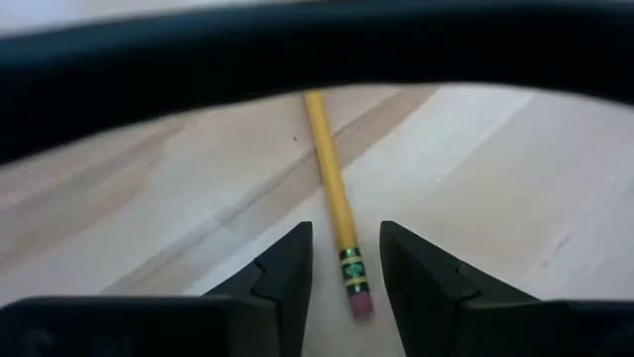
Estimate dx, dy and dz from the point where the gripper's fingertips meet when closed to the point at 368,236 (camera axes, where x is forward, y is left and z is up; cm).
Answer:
(0.7, -0.8, -0.1)

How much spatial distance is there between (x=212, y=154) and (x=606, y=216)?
0.159 m

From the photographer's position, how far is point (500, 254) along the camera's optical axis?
0.116 metres

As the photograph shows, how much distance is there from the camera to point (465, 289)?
62mm

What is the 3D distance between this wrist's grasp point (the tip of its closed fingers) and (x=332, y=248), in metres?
0.009

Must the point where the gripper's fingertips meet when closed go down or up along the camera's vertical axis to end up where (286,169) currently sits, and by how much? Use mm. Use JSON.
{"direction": "up", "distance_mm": 24}

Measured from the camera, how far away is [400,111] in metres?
0.146

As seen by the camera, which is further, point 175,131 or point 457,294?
point 175,131

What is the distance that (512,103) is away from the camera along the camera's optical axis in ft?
0.499

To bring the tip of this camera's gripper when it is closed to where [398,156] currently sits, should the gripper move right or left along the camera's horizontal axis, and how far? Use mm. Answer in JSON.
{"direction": "right", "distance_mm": 23}

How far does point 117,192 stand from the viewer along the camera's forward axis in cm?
12.0

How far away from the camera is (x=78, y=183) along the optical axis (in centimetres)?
12.1

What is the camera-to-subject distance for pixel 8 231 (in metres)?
0.111

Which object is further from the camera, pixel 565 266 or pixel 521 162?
pixel 521 162

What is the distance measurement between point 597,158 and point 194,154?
17.3cm

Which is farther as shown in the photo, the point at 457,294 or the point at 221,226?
the point at 221,226

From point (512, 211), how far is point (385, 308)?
65mm

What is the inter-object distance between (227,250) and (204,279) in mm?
12

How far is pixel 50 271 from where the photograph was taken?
105 mm

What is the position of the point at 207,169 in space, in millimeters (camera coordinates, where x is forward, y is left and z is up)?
(127, 44, 5)

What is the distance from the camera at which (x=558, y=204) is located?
0.417 ft

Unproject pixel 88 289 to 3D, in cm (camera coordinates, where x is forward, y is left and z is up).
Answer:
(10.3, 7.5, -3.5)

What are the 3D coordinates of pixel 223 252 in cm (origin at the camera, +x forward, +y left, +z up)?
(11.1, 3.3, -2.4)

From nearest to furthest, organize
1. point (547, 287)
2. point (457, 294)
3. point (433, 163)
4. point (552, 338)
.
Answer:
point (552, 338), point (457, 294), point (547, 287), point (433, 163)

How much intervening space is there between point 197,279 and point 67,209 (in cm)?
5.6

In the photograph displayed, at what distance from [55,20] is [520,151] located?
0.234 m

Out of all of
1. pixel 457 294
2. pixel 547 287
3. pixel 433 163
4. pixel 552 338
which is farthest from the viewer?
pixel 433 163
